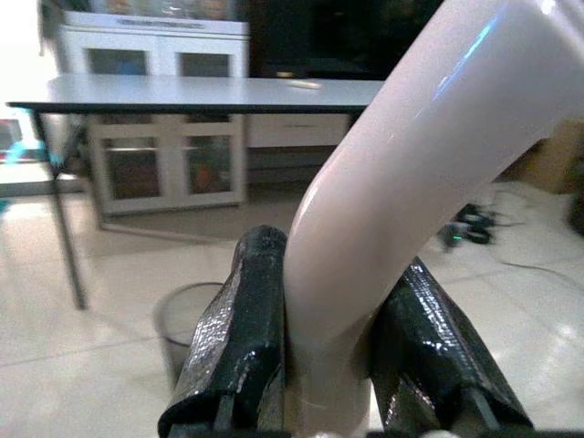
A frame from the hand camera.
- What distance separates the surface at (x=560, y=62) from the camera, in centimeters? Format: JSON
- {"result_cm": 7.6}
- Which sits further from the lens, the surface at (x=547, y=396) or the surface at (x=566, y=24)? Format: JSON
- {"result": "surface at (x=547, y=396)"}
- Using depth, how far is the surface at (x=566, y=24) from the surface at (x=560, y=62), in centimeters? Format: JSON
- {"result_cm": 0.7}
- What depth does the camera see the surface at (x=313, y=273) at, in centimeters? Format: JSON
- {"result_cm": 6.2}
- How far is the surface at (x=519, y=43) from me, looking through this camera, in centimeters? Format: JSON
- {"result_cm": 7.6}
- What's the range from the camera to the surface at (x=288, y=267), in centimeters? Format: JSON
- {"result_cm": 6.7}
